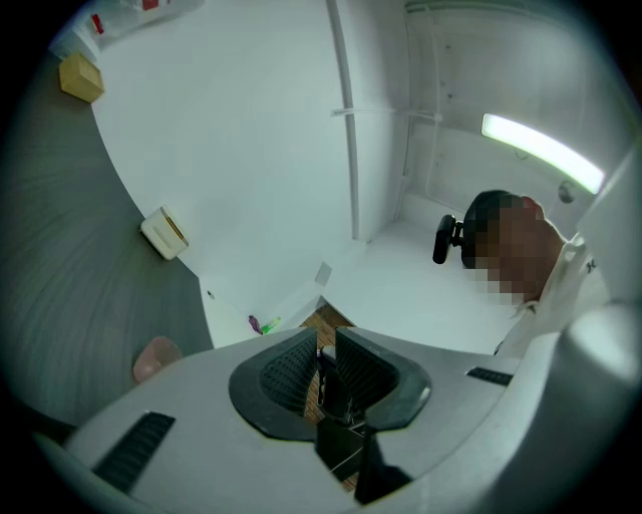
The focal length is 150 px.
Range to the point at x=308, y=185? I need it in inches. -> ~34.7 inches.
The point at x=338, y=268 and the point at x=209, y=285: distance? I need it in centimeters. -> ~104.9 centimeters.
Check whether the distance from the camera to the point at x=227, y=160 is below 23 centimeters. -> Nope.
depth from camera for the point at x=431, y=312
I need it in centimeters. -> ~112.2 centimeters.
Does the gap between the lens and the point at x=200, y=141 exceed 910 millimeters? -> Nope.
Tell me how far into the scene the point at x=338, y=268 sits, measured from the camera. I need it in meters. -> ~1.420 meters.
